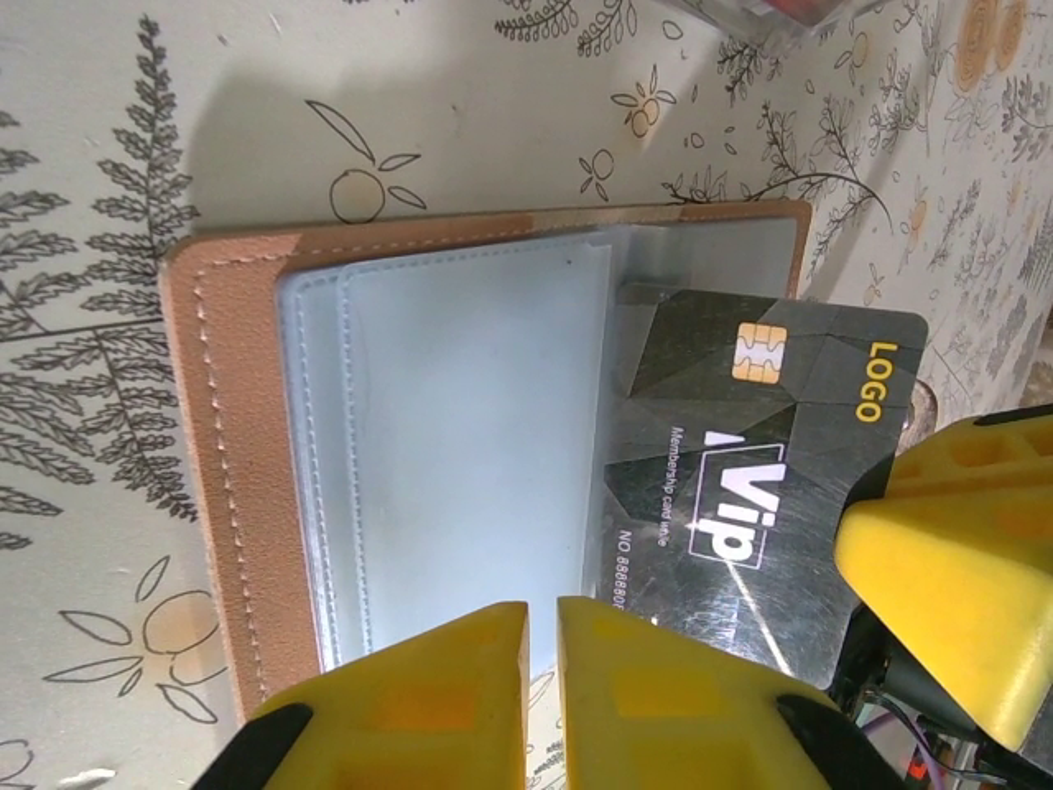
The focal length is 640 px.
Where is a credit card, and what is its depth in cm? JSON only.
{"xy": [759, 407], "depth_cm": 11.8}
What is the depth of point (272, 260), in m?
0.080
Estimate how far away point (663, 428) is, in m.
0.126
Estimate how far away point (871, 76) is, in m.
0.187
